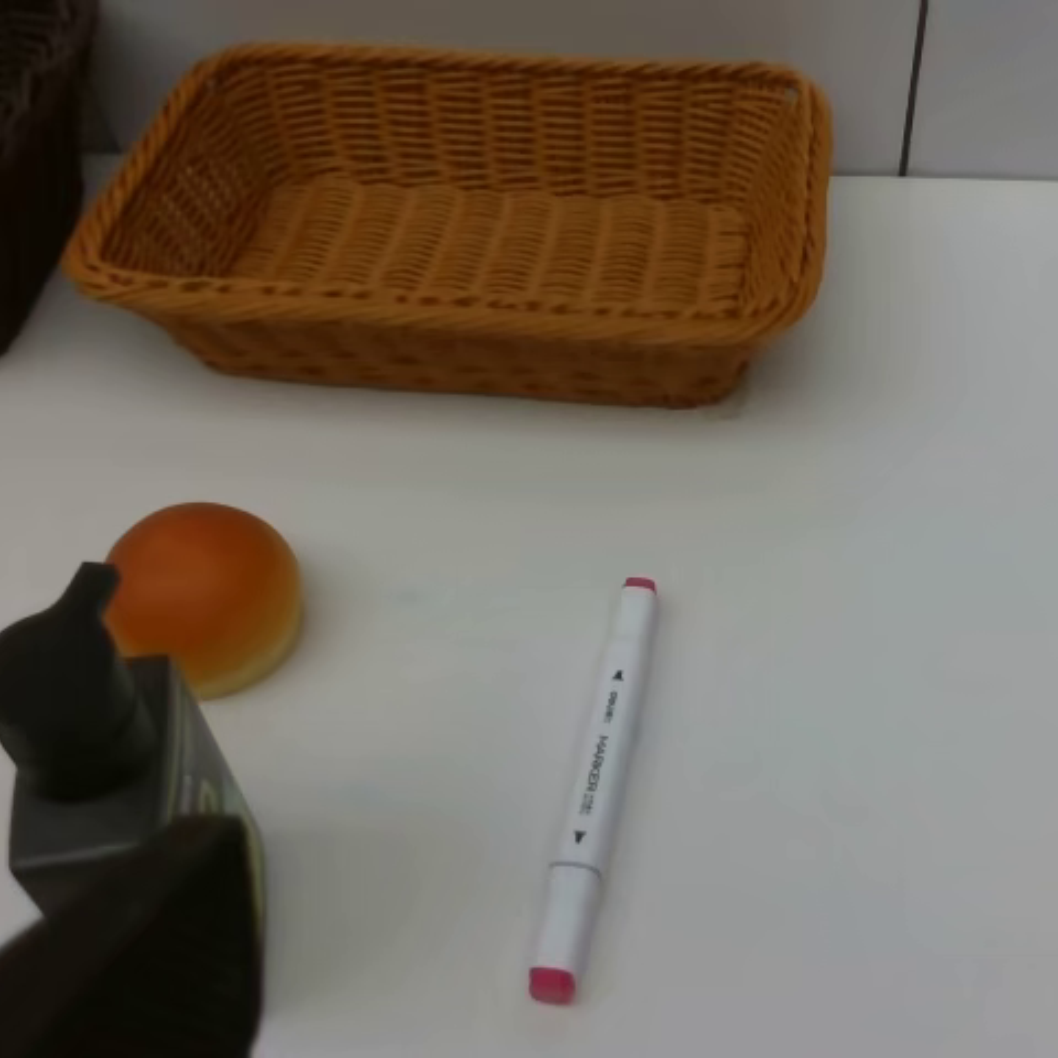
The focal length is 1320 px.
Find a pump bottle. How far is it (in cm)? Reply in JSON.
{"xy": [87, 761], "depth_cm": 31.3}
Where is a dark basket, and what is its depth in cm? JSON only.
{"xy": [12, 166], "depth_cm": 54.8}
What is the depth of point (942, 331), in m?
0.59
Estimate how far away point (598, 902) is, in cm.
40.6
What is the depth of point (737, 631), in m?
0.48
